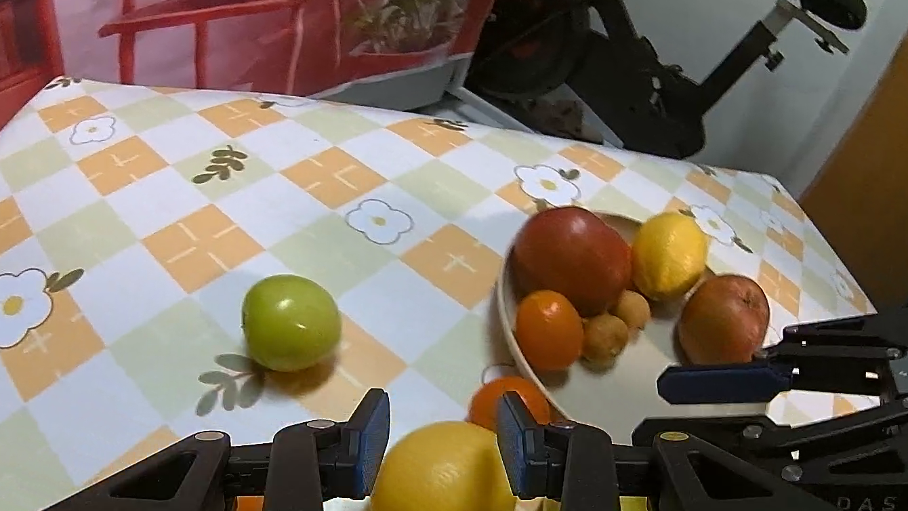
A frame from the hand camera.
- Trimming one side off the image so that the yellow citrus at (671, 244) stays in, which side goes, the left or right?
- Left.
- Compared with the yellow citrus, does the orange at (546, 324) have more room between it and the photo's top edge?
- Yes.
